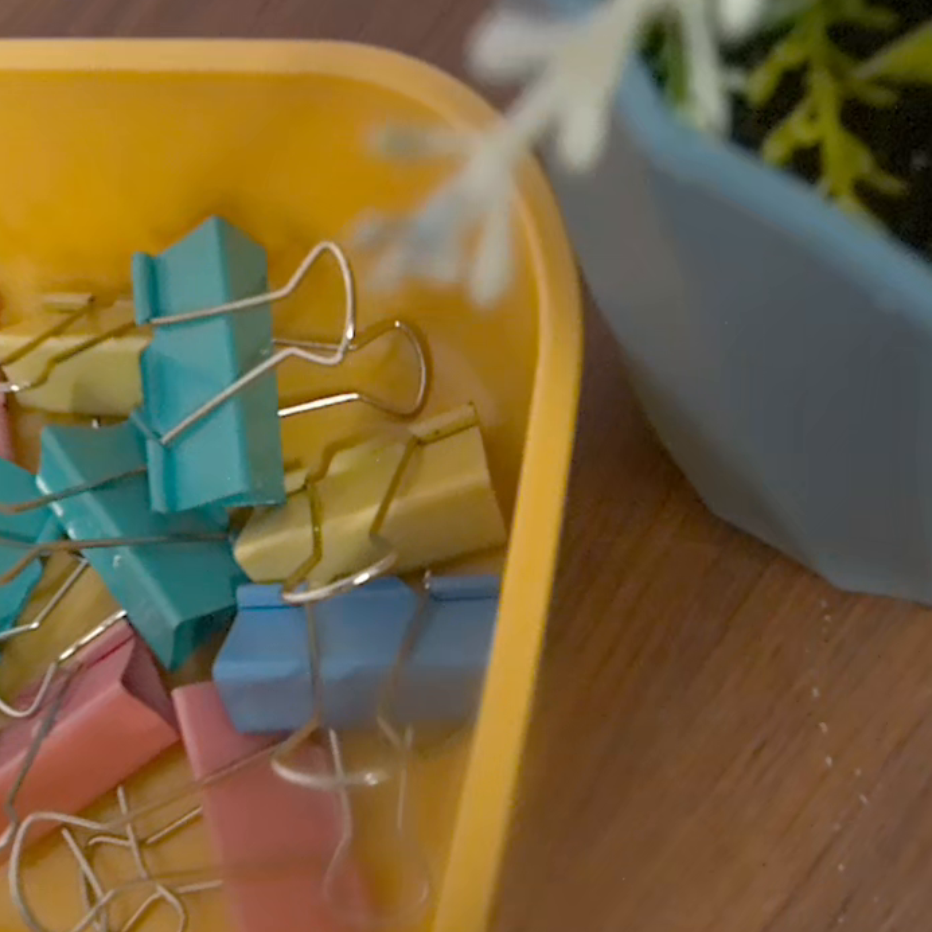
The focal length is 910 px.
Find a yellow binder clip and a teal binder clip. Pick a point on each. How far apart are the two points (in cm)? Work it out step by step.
Yellow binder clip: at (390, 509), depth: about 16.6 cm
Teal binder clip: at (166, 565), depth: about 17.1 cm
Offset in the image plane: about 4.3 cm
Depth offset = 17.1 - 16.6 = 0.5 cm
Distance = sqrt(offset in the image plane^2 + depth offset^2) = sqrt(4.3^2 + 0.5^2) = 4.3 cm
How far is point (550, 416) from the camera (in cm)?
12.3
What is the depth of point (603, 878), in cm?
16.4
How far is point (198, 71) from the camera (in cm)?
14.9
